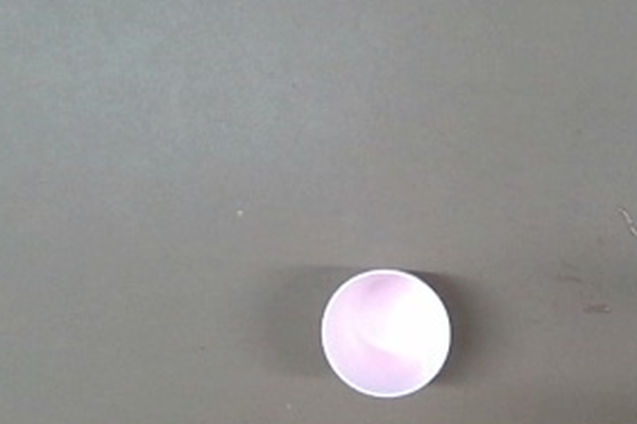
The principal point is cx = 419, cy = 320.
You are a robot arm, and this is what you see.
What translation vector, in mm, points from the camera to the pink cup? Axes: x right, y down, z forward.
(-23, 2, 578)
